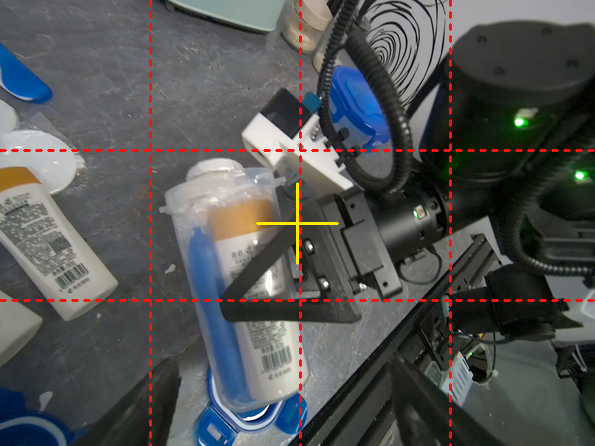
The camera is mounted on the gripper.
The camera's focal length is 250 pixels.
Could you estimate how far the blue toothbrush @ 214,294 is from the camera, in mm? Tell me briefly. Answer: Maybe 154mm.
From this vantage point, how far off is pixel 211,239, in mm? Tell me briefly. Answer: Roughly 154mm.
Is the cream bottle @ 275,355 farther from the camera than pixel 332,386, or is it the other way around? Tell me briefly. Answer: Pixel 332,386 is deeper.
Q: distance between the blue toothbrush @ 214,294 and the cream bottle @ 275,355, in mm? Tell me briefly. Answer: Somewhere around 52mm.
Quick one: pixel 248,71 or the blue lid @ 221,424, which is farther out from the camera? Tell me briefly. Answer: Pixel 248,71 sits farther back.
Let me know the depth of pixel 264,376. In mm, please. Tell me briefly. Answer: 151mm, roughly.
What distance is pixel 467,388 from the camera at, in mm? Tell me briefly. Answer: Maybe 387mm.
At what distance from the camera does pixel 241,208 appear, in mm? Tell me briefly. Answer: The camera is 152mm from pixel 241,208.
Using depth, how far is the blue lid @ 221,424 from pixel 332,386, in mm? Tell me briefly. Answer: Estimated: 126mm.
